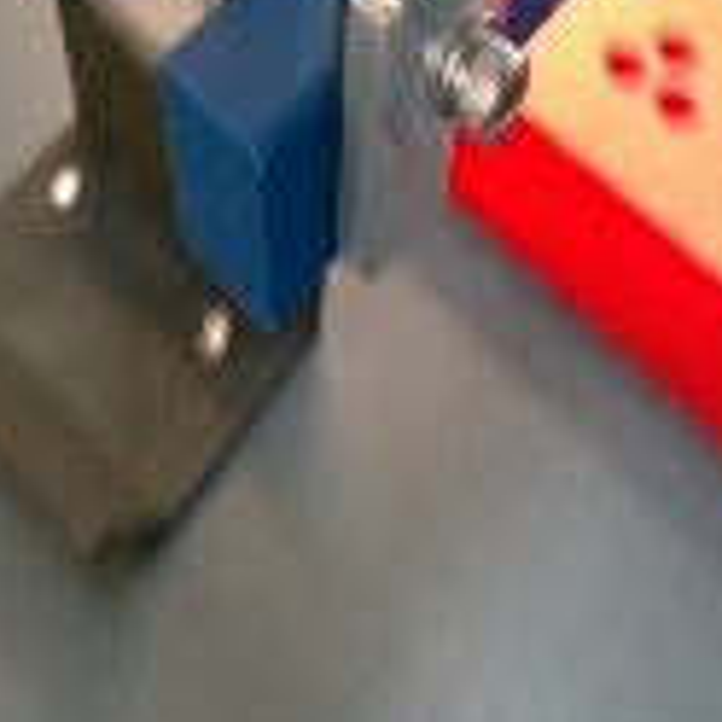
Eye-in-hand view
Pixel (171, 602) is how far from the camera? (in cm) Just the number.

27.8

distance from the bar at (247, 154) to pixel (84, 20)? (in cm) Just the number.

20.9

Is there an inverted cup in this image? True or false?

false

Where in the image do you see any fixture, and how far from the camera (in cm)?

(72, 358), 30.3 centimeters

